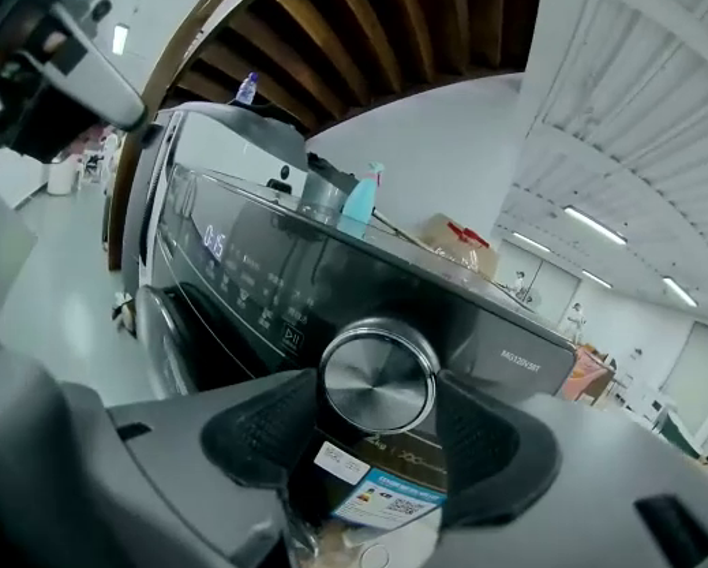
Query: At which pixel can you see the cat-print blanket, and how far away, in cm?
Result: This image doesn't seem to have a cat-print blanket in it.
